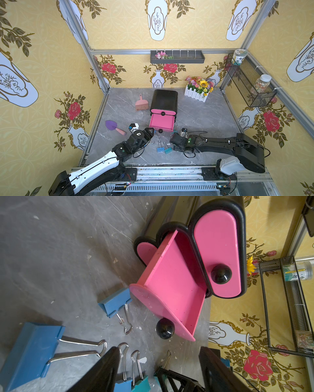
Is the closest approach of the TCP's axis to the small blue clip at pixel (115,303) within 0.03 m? no
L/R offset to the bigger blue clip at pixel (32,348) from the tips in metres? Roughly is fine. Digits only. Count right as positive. -0.12
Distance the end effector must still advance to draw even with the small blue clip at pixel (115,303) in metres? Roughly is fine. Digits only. 0.09
